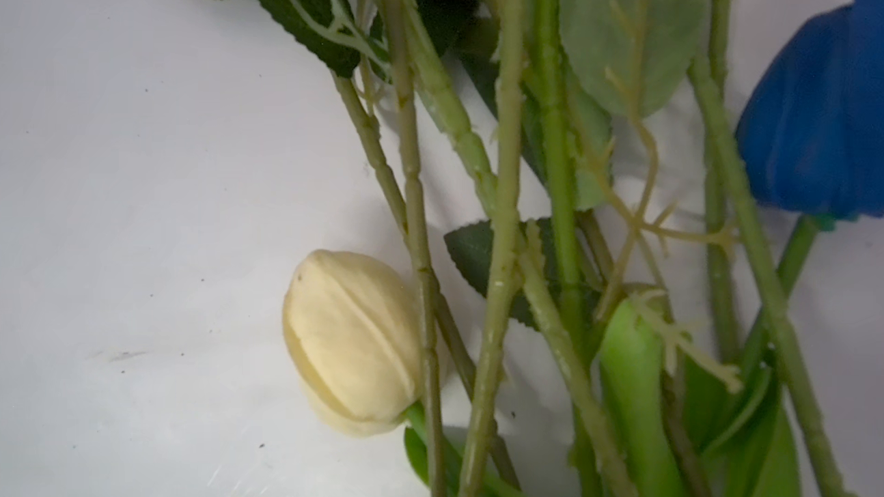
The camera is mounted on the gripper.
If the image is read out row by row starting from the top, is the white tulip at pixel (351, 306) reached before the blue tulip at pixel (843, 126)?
no
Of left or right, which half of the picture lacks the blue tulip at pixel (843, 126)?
left
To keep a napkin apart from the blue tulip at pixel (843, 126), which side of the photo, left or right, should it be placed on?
left
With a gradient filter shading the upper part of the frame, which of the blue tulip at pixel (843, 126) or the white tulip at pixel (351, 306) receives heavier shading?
the blue tulip
